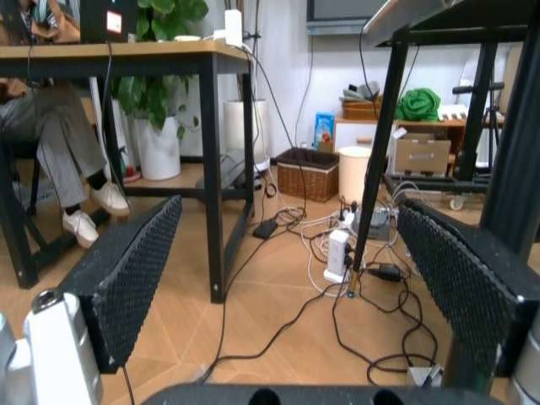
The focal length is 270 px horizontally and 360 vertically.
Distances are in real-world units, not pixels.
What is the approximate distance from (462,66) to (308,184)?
1.546 m

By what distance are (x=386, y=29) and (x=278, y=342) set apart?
75.7 cm

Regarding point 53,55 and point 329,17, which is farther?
point 329,17

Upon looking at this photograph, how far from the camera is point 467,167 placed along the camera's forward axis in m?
1.740

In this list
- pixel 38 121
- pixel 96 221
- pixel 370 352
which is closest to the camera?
pixel 370 352

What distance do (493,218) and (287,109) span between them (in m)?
2.362

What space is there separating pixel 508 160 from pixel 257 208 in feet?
5.243

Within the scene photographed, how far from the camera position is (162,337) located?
95.2 cm

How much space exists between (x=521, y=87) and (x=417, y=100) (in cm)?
209.6

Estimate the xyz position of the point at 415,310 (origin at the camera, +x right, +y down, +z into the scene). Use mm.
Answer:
(565, 309, 1046)

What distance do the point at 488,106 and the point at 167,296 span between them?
2.338 metres

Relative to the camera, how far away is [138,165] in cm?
247.0

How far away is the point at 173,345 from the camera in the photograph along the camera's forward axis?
0.919m

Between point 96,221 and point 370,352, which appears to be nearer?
point 370,352

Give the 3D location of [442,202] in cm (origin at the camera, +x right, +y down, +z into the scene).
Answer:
(115.5, -0.5, 180.5)

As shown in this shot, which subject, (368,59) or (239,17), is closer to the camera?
(239,17)

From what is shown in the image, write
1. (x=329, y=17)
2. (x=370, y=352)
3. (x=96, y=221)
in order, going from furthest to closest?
(x=329, y=17), (x=96, y=221), (x=370, y=352)

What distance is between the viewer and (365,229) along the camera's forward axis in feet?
3.275

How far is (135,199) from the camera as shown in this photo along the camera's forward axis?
1.960 m

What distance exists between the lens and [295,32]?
2.388 m

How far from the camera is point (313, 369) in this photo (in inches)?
33.07

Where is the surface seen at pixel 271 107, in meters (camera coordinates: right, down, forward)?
(0.022, -0.673, 2.563)

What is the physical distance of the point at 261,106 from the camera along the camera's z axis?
2229 mm
